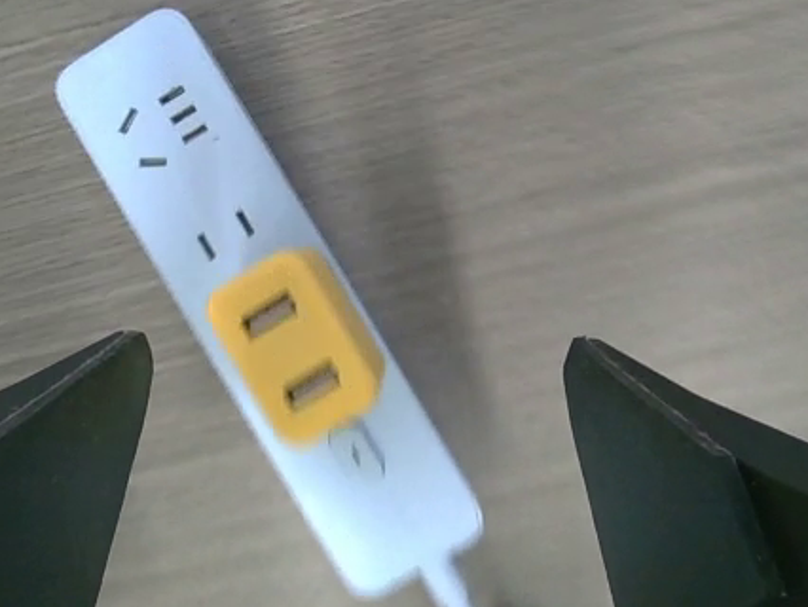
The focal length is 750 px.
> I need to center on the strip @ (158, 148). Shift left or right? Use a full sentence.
To line up with the strip @ (158, 148), the gripper must shift left.
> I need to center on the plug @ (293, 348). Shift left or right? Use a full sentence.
To line up with the plug @ (293, 348), the gripper must shift left.
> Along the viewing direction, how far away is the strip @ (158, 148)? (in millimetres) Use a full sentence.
The picture puts the strip @ (158, 148) at a depth of 207 millimetres.
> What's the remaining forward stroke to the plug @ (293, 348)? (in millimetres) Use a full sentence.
The gripper's remaining advance to be level with the plug @ (293, 348) is 6 millimetres.
